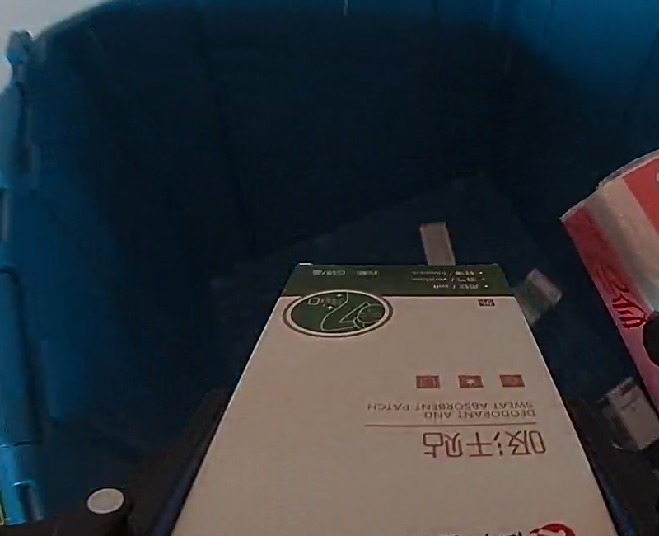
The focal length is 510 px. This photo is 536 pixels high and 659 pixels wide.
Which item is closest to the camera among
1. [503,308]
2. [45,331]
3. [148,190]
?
[503,308]

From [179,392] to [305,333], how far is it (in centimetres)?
20.5

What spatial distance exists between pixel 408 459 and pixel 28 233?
0.195 meters

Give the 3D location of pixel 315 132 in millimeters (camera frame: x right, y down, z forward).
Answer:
(-13, -113, 415)

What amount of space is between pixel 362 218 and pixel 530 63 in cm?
22.3

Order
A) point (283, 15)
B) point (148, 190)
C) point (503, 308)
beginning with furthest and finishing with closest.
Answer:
1. point (148, 190)
2. point (283, 15)
3. point (503, 308)

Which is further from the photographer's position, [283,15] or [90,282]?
[283,15]

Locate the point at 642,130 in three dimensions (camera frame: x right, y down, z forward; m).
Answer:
(0.202, -0.091, 0.276)

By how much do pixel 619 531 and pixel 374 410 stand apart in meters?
0.055

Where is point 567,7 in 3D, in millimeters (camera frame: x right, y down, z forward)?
(161, -184, 292)

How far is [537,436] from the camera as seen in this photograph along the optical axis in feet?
0.297

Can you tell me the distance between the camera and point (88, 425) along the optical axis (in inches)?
7.27

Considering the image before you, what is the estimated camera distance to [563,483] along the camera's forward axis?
0.078 m

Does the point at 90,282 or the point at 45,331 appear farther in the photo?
the point at 90,282

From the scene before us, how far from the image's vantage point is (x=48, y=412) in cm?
16.0

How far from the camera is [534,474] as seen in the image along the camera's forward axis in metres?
0.081

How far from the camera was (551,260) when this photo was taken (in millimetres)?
430

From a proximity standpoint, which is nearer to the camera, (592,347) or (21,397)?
(21,397)

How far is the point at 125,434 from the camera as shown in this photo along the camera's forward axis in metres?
0.213

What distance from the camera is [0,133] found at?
207 millimetres

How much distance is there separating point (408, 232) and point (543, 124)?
17.1 cm

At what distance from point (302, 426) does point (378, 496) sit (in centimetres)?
2.4

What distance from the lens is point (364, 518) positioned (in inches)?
3.01
